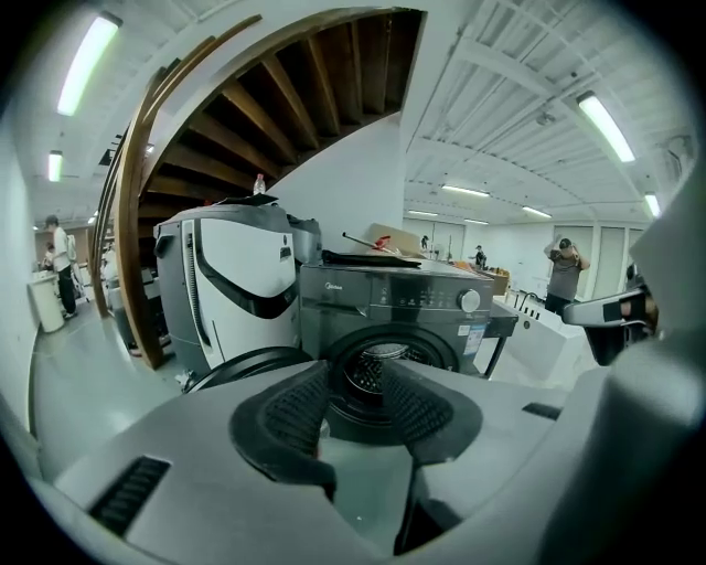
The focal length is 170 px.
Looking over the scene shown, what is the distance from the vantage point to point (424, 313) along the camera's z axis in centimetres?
47.1

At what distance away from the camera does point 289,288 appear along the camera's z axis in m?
0.927

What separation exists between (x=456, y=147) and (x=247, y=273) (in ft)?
11.990

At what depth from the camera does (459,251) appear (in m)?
5.573

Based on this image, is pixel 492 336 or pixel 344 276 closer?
pixel 344 276

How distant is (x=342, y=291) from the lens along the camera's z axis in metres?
0.482

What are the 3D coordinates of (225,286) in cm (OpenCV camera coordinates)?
(-53.3, 3.2, 59.7)

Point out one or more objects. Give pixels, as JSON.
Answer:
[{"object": "open drum", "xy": [375, 368]}]

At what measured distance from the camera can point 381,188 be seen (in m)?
1.877

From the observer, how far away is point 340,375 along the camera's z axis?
56.0cm

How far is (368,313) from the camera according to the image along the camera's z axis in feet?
1.595

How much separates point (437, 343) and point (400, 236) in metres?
1.620

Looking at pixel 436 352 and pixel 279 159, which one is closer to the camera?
pixel 436 352

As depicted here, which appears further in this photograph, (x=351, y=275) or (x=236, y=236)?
(x=236, y=236)

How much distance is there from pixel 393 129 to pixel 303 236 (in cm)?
183.1

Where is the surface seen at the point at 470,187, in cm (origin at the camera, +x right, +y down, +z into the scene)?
(321.8, -253.5, 372.6)

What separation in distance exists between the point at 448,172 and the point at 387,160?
2636 millimetres

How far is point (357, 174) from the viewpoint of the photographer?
1.805 metres
